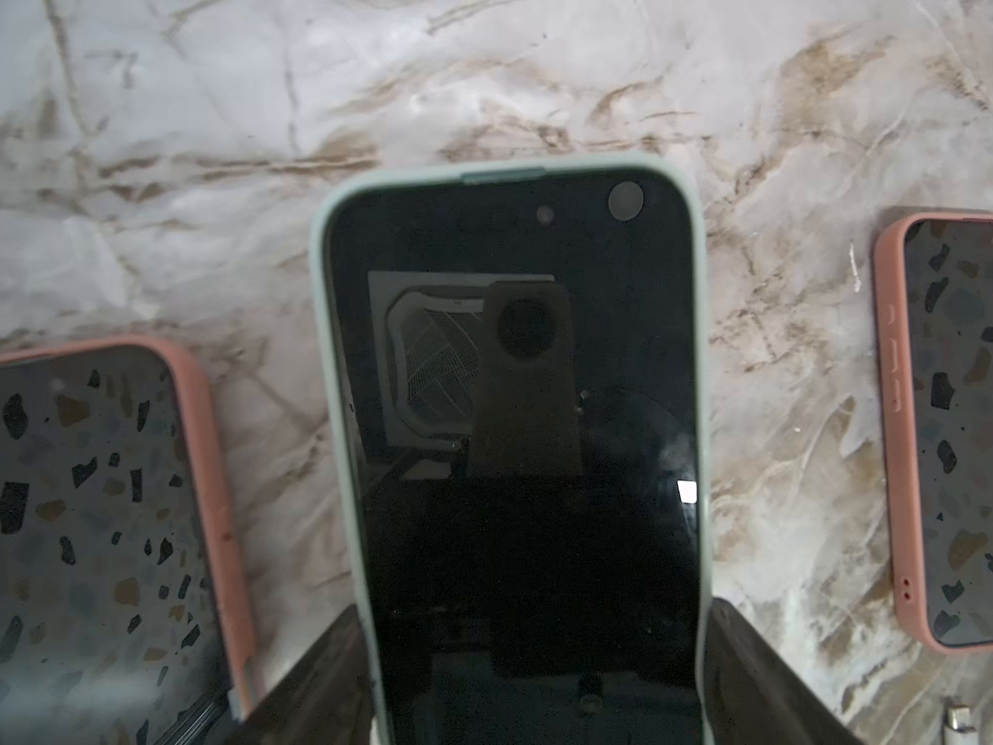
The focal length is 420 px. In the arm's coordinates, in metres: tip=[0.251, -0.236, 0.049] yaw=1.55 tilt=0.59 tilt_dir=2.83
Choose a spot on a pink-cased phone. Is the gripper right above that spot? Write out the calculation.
Pink-cased phone: pixel (100, 417)
Going straight down, the gripper lands at: (517, 567)
Offset right in the image: about -0.108 m
Offset up in the image: about 0.044 m
Image right, in the arm's axes = (cos(yaw), sin(yaw)) = (cos(1.55), sin(1.55)) = (0.021, 1.000)
Image up, in the arm's axes = (-sin(yaw), cos(yaw)) = (-1.000, 0.021)
Move = offset right * image right + offset up * image up = -0.108 * (0.021, 1.000) + 0.044 * (-1.000, 0.021) = (-0.046, -0.107) m
Goal = tip + move = (0.251, -0.236) + (-0.046, -0.107) = (0.205, -0.343) m
Length of the move = sqrt((-0.046)^2 + (-0.107)^2) = 0.116 m
Lined up (within 0.02 m)? 0.116 >= 0.02, so no
